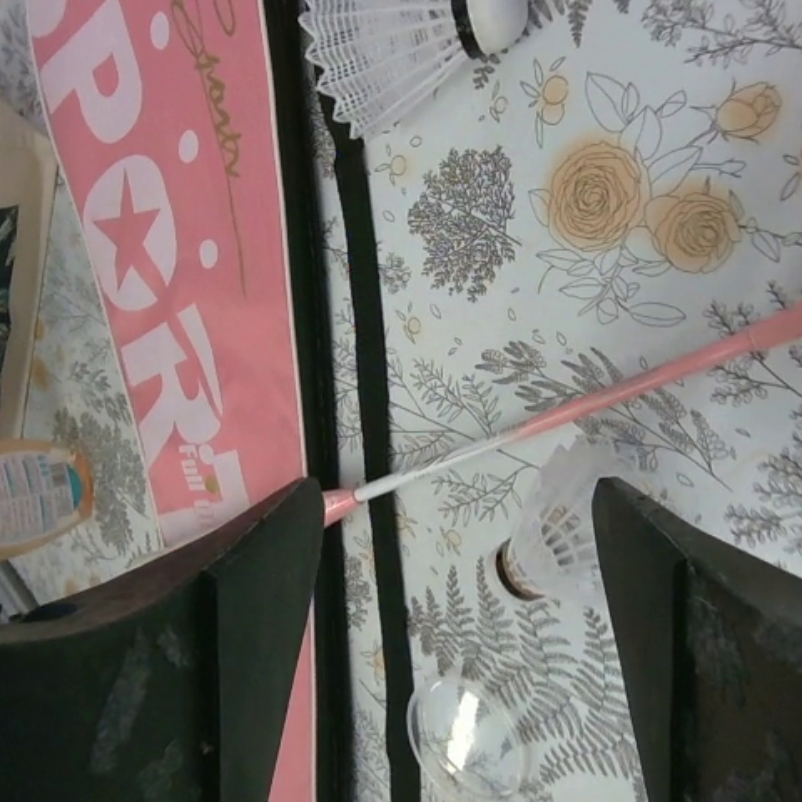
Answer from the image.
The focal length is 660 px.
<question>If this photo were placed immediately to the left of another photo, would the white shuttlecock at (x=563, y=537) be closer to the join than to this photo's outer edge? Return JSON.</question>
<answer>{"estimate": "yes"}</answer>
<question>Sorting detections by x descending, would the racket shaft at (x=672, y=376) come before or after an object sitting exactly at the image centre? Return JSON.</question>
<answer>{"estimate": "before"}</answer>
